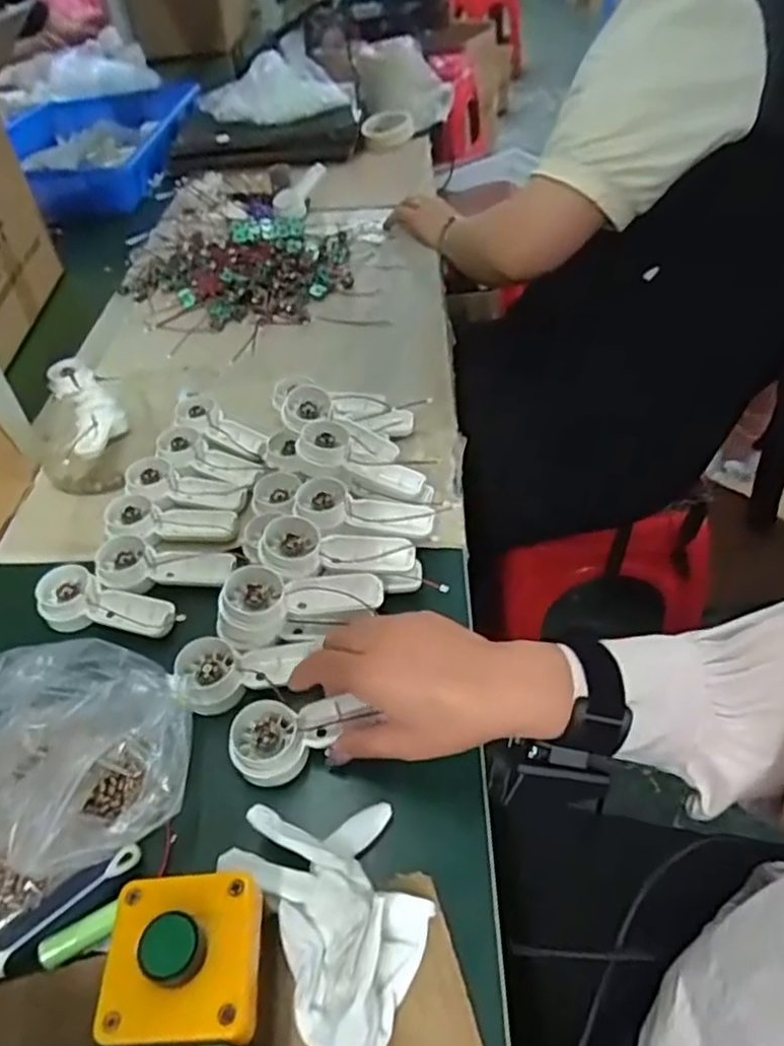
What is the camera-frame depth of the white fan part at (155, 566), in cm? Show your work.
Edge pixels: (94, 557), (227, 579)
True span across the line of sight ≈ 10.7 cm
Span in the image = √((227 − 94)² + (579 − 557)²) = 135 px
Focal length ≈ 680 px
Depth = focal length × true span / span in the image = 680 × 10.7 / 135 = 53.9 cm
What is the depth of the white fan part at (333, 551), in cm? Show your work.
Edge pixels: (259, 539), (410, 570)
True span across the line of sight ≈ 11.2 cm
Span in the image = √((410 − 259)² + (570 − 539)²) = 154 px
Depth = focal length × true span / span in the image = 680 × 11.2 / 154 = 49.5 cm
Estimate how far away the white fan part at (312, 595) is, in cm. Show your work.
Edge pixels: (219, 596), (384, 596)
True span across the line of sight ≈ 11.5 cm
Span in the image = 384 − 219 = 165 px
Depth = focal length × true span / span in the image = 680 × 11.5 / 165 = 47.4 cm
